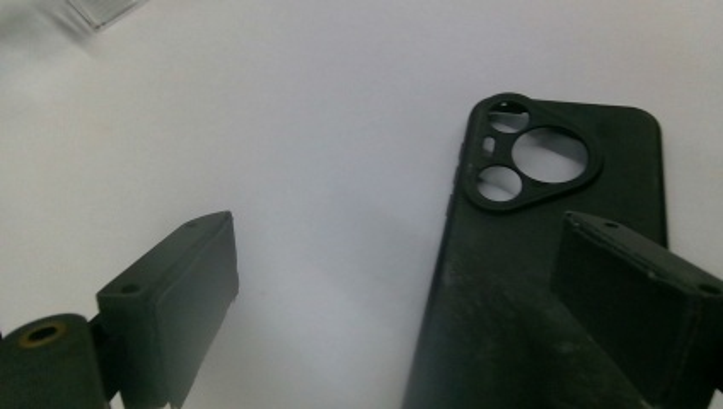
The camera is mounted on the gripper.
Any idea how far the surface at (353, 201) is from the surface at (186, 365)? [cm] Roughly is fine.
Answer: 11 cm
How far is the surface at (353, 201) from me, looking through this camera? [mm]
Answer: 177 mm
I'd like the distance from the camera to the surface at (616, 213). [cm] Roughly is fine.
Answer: 14 cm
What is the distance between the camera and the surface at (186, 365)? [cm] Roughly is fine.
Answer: 7 cm
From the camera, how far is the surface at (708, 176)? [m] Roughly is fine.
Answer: 0.15 m
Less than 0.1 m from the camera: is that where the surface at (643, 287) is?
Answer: Yes
